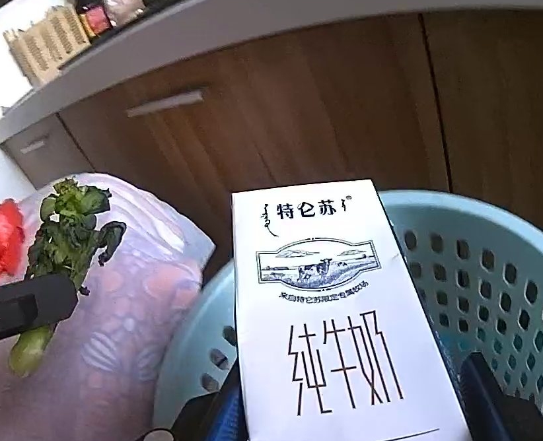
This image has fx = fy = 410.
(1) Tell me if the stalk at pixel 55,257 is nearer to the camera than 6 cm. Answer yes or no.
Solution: No
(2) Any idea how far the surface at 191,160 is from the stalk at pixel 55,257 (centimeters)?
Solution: 38.1 cm
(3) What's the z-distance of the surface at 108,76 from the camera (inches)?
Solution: 17.9 in
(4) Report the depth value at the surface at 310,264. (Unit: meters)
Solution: 0.124 m
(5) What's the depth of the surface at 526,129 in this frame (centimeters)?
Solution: 26.3 cm
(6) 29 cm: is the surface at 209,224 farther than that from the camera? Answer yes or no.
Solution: Yes
